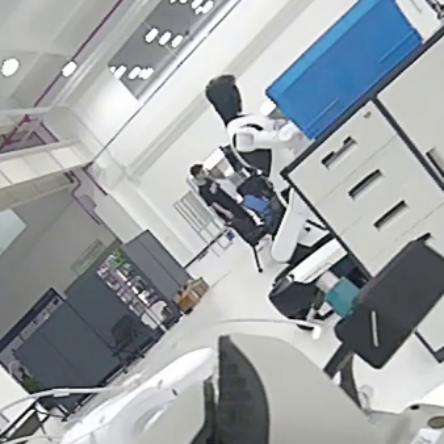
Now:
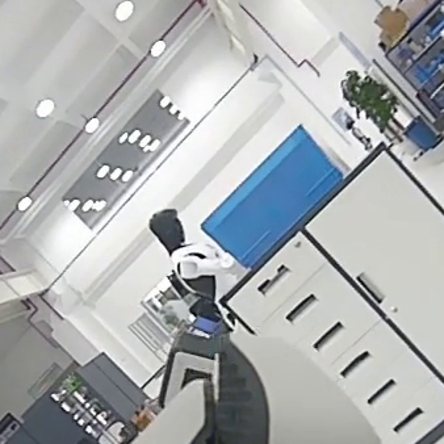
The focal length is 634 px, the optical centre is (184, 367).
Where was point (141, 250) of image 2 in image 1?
[190, 122]
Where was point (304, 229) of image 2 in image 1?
[375, 98]
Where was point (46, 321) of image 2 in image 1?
[90, 195]
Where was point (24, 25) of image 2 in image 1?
out of view
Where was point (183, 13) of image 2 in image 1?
out of view
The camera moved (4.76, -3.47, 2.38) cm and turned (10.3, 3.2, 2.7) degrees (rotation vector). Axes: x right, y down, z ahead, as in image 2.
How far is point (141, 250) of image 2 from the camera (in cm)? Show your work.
Match in image 1: (190, 122)
Lens distortion: small
Without the rotation = (190, 122) rotated by (-10.3, -3.2, -2.7) degrees = (147, 246)
Disparity in x = 147 - 141 = 6 px, too small to triangulate
Depth ≈ 617.7 cm
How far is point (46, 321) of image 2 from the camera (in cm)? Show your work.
Match in image 1: (90, 195)
Lens distortion: small
Without the rotation = (90, 195) rotated by (-10.3, -3.2, -2.7) degrees = (52, 317)
Disparity in x = 52 - 46 = 6 px, too small to triangulate
Depth ≈ 630.8 cm
